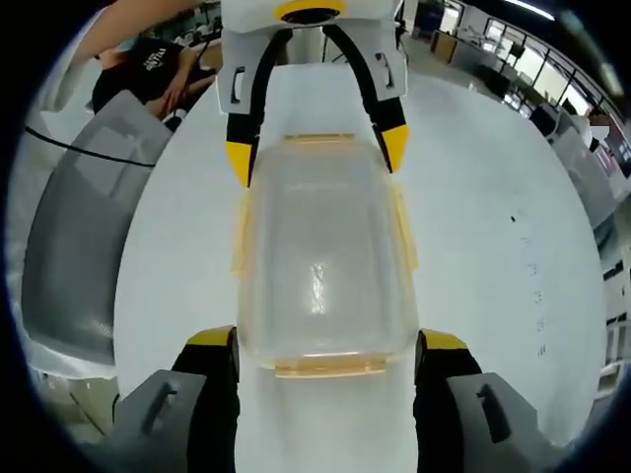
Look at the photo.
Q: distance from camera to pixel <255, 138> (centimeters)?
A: 13.3 centimeters
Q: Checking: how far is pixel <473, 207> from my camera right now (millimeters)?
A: 232 millimeters
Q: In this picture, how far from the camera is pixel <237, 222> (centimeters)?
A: 22.0 centimeters
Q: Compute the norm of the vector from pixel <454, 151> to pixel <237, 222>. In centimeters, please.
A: 34.5 centimeters
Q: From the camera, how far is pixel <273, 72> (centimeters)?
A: 40.0 centimeters
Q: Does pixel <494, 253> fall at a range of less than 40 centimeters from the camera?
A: Yes
